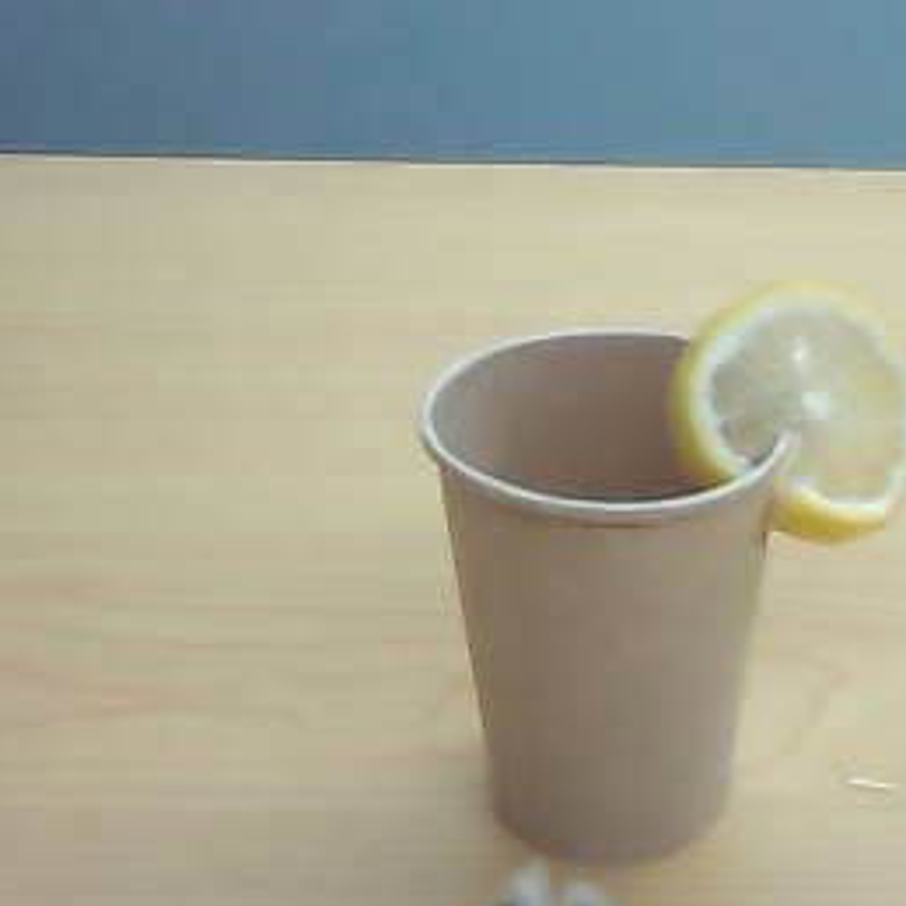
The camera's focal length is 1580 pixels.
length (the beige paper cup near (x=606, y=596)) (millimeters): 110
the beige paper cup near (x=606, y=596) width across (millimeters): 60
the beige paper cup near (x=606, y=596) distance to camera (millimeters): 294
